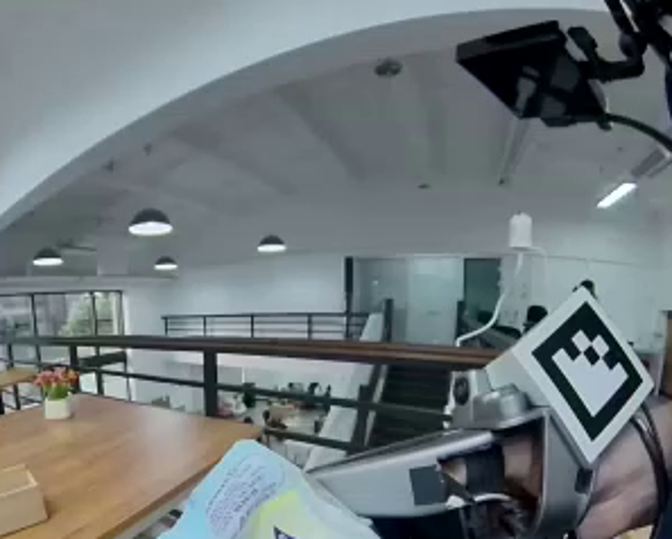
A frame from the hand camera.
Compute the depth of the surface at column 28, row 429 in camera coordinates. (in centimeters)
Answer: Somewhere near 73 cm.
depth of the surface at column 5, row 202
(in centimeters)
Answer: Maybe 219 cm.
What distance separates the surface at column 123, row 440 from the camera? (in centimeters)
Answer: It's 74 cm away.
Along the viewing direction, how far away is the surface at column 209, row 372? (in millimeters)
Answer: Maybe 1447 mm.
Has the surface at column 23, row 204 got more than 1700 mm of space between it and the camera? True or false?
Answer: true
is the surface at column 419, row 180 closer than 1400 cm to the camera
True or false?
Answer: true
